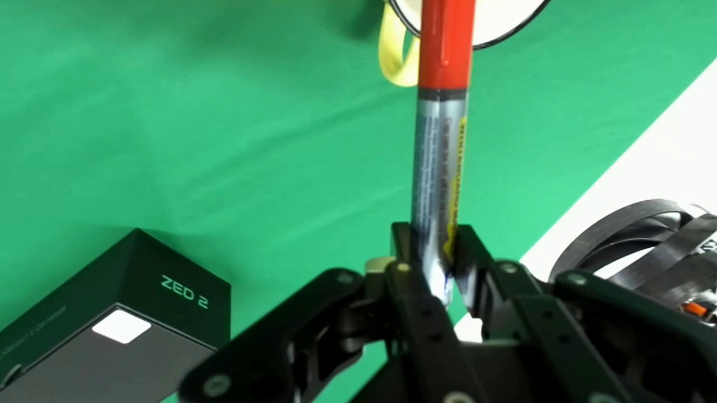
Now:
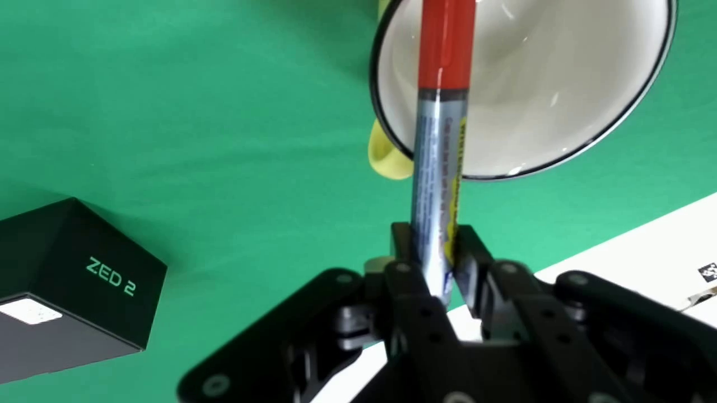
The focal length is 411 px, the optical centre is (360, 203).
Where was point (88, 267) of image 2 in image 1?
[163, 283]
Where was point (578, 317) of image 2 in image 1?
on the gripper
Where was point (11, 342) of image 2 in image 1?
[111, 372]
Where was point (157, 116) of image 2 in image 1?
[192, 120]
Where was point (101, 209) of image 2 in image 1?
[162, 234]
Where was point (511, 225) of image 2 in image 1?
[535, 153]
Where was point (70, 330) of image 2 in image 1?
[160, 343]
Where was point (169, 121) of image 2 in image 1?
[203, 123]
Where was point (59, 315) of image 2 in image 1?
[148, 326]
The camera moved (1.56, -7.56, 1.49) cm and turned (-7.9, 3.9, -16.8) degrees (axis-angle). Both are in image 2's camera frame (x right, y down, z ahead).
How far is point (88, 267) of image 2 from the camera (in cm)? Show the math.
Match in image 1: (163, 283)
Lens distortion: small
Corrected for the turn = (163, 283) rotated by (7.9, -3.9, 16.8) degrees = (122, 162)
Shift in y = 162 - 267 = -105 px
Pixels from centre = 162 - 203 = -41 px
Depth = (focal length × move down - pixels from centre × move ahead) / shift = (411 × (-7.56) - (-41) × 1.49) / (-105) = (-3107.16 - (-61.09)) / (-105) = -3046.07 / (-105) = 29.0 cm
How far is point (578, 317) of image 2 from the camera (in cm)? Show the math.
Match in image 1: it moves with the camera, so can't triangulate
Estimated depth ≈ 11.6 cm
